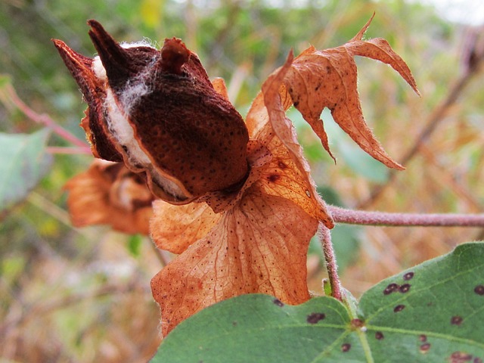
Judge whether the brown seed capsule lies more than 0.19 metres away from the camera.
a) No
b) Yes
a

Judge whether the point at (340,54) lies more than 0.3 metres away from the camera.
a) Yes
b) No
b

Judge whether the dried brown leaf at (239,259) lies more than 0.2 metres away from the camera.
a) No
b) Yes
a

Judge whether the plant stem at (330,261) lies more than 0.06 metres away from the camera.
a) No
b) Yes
b

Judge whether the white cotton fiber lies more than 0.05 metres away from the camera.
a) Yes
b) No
a

